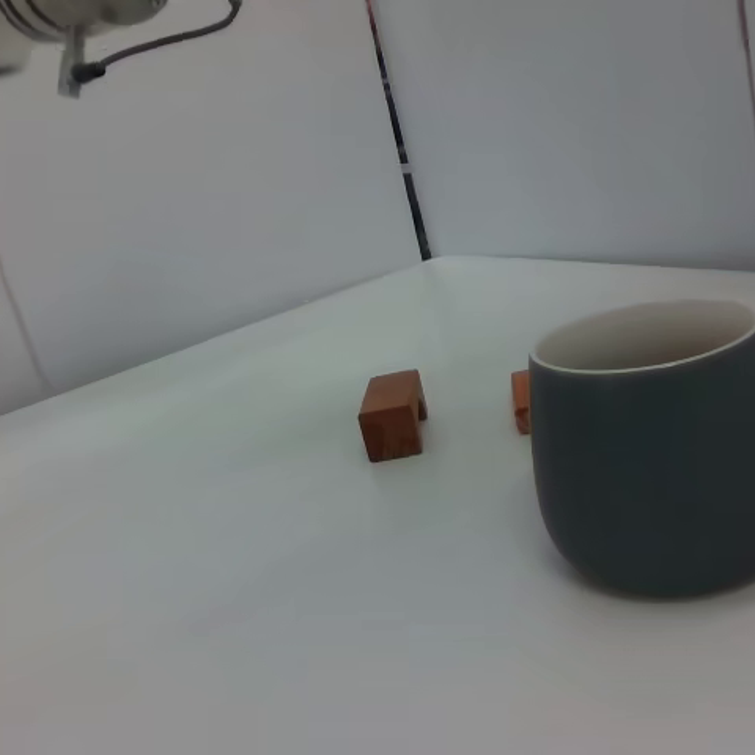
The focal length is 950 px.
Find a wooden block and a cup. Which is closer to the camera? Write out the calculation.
Wooden block: pixel (394, 408), depth ≈ 50.0 cm
Cup: pixel (670, 455), depth ≈ 31.2 cm
Depths: 31.2 < 50.0
Closer to the camera: cup
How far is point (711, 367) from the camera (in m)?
0.304
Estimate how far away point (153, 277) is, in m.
0.889
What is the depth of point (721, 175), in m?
0.674
